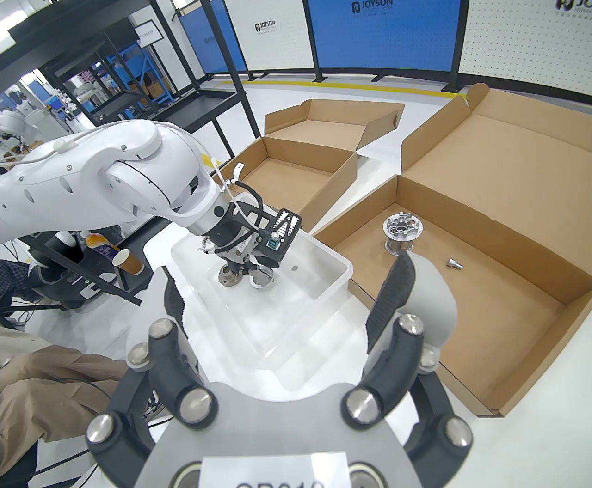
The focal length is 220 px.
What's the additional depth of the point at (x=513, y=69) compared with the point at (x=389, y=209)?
Roughly 779 millimetres farther from the camera.
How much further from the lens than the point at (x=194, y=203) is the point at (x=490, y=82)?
Close to 1077 millimetres.
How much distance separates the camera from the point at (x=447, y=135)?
Roughly 403 millimetres from the viewpoint.
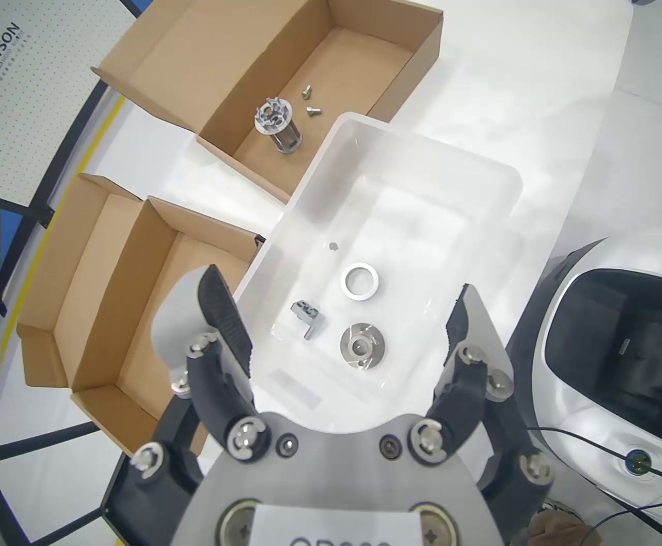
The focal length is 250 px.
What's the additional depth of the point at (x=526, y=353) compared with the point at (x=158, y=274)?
Roughly 137 millimetres farther from the camera.
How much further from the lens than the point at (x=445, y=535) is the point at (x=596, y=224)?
Close to 670 millimetres.
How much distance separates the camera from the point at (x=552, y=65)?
Roughly 306 millimetres from the viewpoint.
